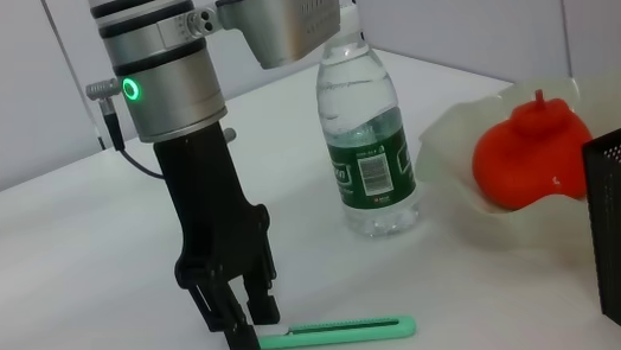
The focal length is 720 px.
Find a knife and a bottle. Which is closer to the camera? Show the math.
Knife: pixel (337, 332), depth ≈ 46.0 cm
Bottle: pixel (366, 145), depth ≈ 52.6 cm
Compare the depths: 46.0 < 52.6
Closer: knife
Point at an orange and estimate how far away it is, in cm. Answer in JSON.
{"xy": [529, 153], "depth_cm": 52.3}
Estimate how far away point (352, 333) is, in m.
0.46
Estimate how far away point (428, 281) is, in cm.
49.5
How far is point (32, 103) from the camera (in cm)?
92.9
